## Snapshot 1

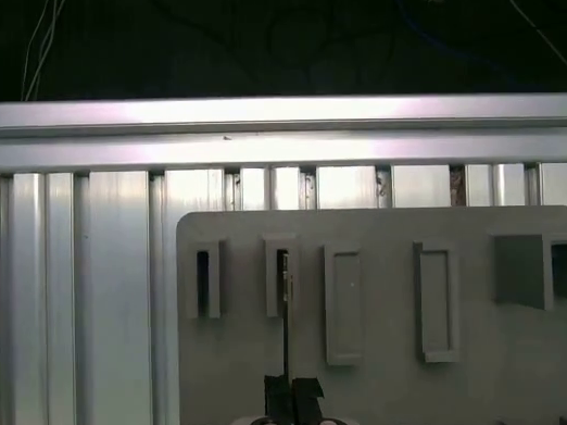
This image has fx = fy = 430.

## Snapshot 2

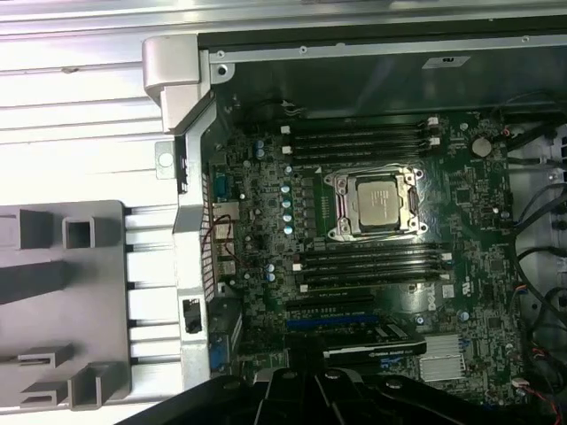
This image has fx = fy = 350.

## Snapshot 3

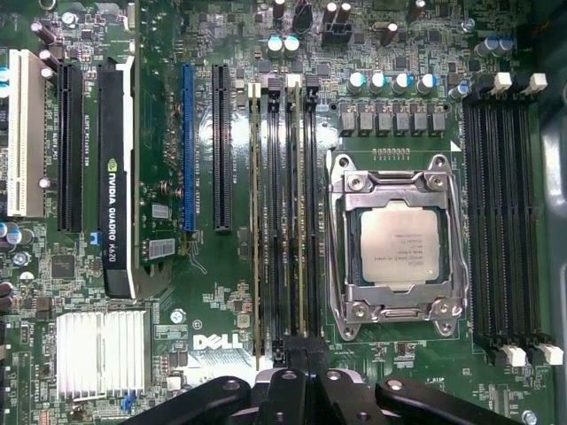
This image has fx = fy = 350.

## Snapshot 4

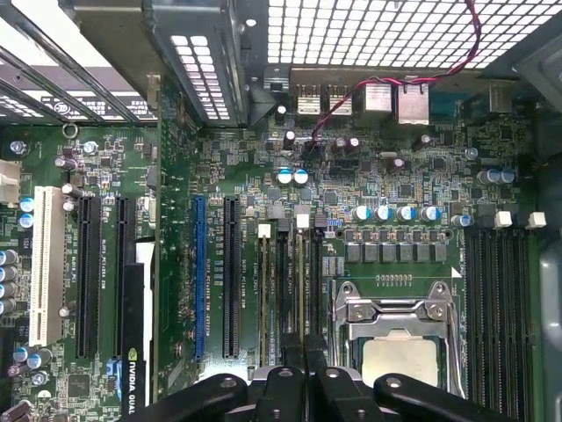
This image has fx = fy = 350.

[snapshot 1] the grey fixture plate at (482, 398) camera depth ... 218 millimeters
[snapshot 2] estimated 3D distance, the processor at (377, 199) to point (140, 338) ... 285 millimeters
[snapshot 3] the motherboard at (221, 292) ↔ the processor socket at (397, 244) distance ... 99 millimeters
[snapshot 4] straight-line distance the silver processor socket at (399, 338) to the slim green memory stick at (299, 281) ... 66 millimeters
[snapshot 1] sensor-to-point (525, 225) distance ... 227 millimeters
